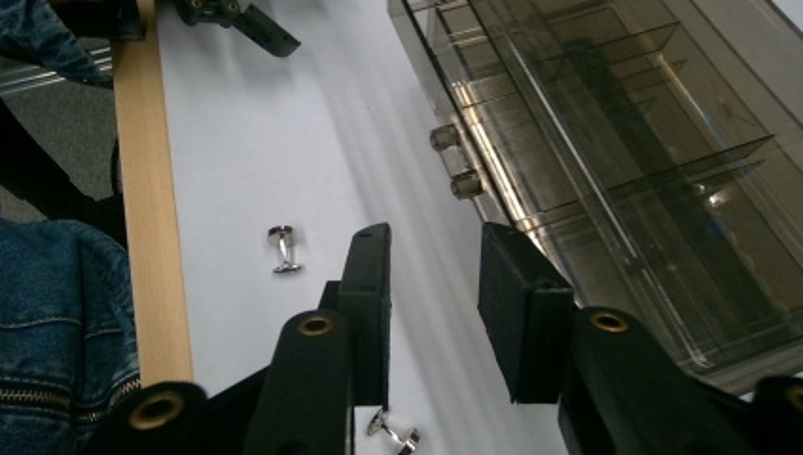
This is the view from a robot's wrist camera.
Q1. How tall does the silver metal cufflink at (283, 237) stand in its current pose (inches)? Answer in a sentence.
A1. Its top is 0.7 in up.

